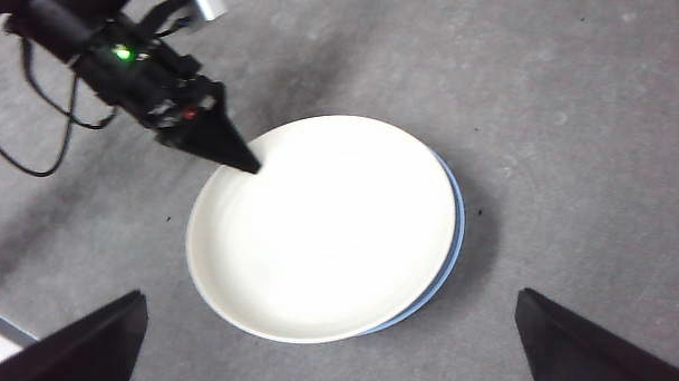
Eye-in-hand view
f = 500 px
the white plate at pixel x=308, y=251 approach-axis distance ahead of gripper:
27 centimeters.
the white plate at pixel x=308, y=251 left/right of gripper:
Left.
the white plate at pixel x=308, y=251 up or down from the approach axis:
Down.
